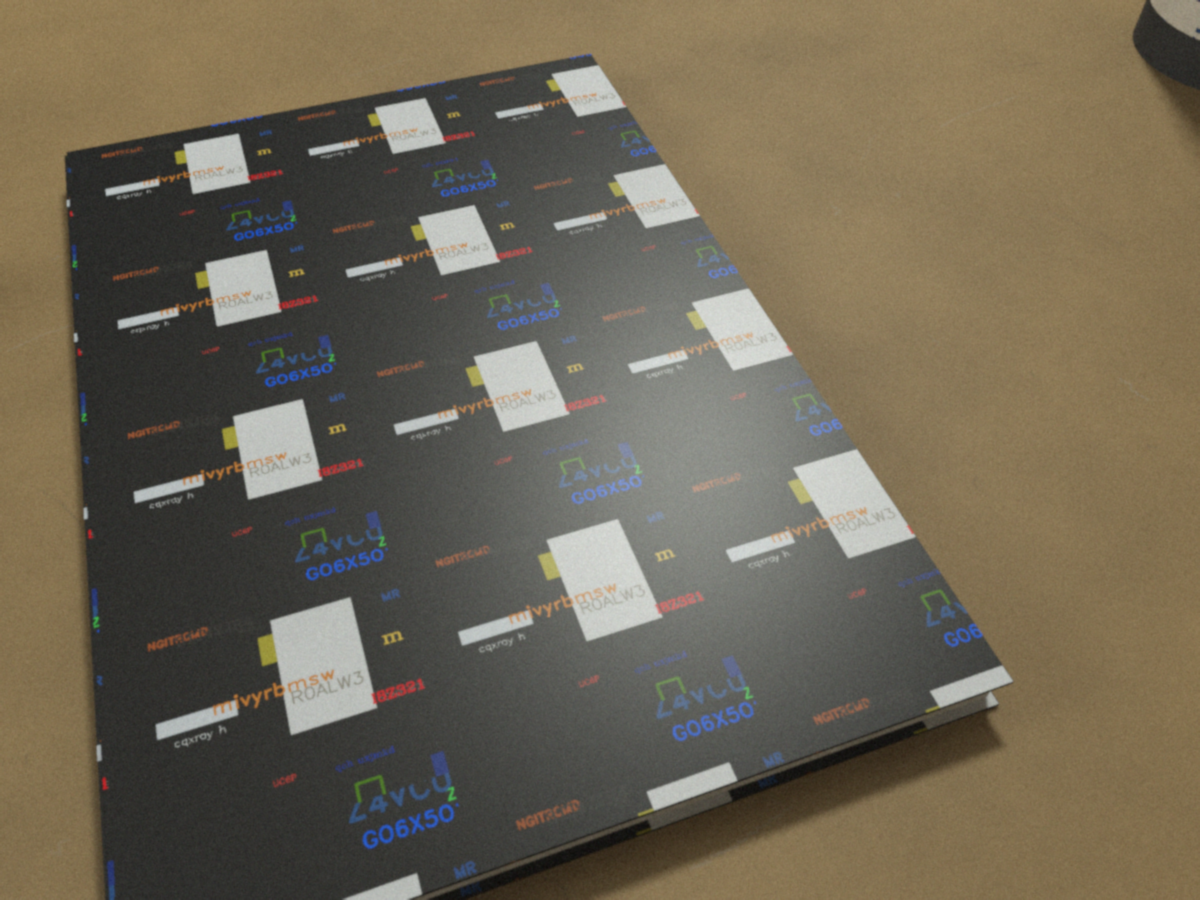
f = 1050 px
(1) How far does the book @ (459, 505) lie from the point of view of this shot?
(A) 44 centimeters
(B) 22 centimeters
(C) 11 centimeters
Solution: B
(2) Point (195, 689) is how far from the camera?
(A) 9 centimeters
(B) 19 centimeters
(C) 4 centimeters
Solution: B
(3) the camera and point (662, 141) less than 19 centimeters apart?
(A) Yes
(B) No
Solution: B
(4) What's the camera depth reading for point (659, 30)?
(A) 37 centimeters
(B) 19 centimeters
(C) 10 centimeters
Solution: A
(5) I want to know how far point (41, 247) is from the camera.
(A) 13 centimeters
(B) 29 centimeters
(C) 6 centimeters
(D) 64 centimeters
Solution: B
(6) Say the depth of point (634, 810).
(A) 18 centimeters
(B) 27 centimeters
Solution: A
(7) How far off is point (233, 759) from whoever took this picture?
(A) 19 centimeters
(B) 32 centimeters
Solution: A
(8) From this vantage point, how far off is point (599, 812)?
(A) 9 centimeters
(B) 18 centimeters
Solution: B
